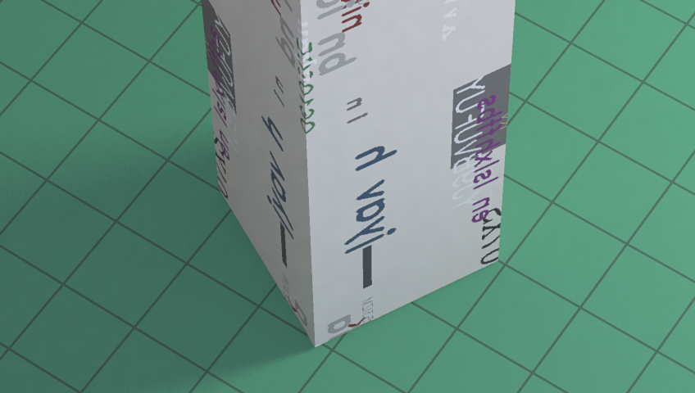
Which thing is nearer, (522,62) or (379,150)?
(379,150)

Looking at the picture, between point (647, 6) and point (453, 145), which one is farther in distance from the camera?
point (647, 6)

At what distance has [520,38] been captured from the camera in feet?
3.246

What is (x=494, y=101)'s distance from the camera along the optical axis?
0.858 meters

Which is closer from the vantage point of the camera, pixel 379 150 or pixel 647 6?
pixel 379 150

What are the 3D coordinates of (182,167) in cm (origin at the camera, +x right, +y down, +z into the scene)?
(-5.5, -1.0, 96.3)

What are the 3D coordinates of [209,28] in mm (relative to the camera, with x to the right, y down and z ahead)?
(-42, -51, 873)

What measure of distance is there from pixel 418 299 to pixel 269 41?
15.2 cm

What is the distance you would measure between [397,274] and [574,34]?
0.126m

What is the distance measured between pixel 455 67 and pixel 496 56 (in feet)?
0.047

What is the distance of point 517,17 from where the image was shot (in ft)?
3.261

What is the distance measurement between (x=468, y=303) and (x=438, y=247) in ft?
0.096

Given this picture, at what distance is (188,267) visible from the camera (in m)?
0.943

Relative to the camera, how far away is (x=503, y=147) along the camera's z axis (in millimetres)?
884

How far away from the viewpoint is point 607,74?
3.219 ft

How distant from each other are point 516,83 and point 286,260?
0.388ft

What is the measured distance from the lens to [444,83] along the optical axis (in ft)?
2.741

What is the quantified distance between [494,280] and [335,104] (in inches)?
5.71

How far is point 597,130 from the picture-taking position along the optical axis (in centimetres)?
96.9

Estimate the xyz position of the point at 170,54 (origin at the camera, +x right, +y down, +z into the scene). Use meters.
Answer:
(-0.060, -0.048, 0.987)

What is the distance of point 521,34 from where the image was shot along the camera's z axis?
99.0 centimetres
